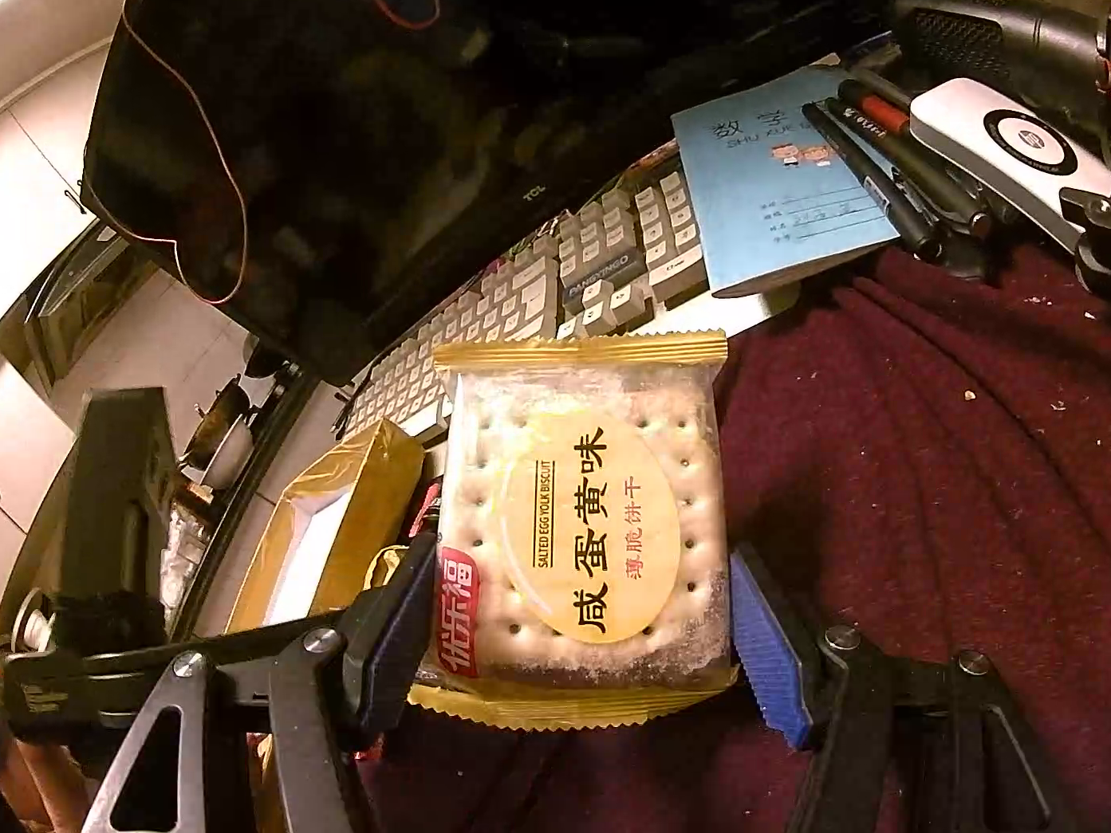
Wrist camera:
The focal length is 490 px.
Suppose an object were set at the exact midpoint of the dark monitor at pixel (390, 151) and the cracker packet at pixel (581, 550). Would it show up left of the dark monitor in the image?

no

Starting at the cracker packet at pixel (581, 550) in the picture, which direction, right or left, leads horizontally to the blue notebook?

right

Would a camera move just long enough to touch the dark monitor be too short to touch the cracker packet at pixel (581, 550)?

no

To crop this photo so the dark monitor is cut out but the blue notebook stays in, which side should be trimmed: right or left?

left

Imagine walking toward the camera from a point far beyond both objects along its line of sight. Which would you reach second, the cracker packet at pixel (581, 550) or the blue notebook?

the cracker packet

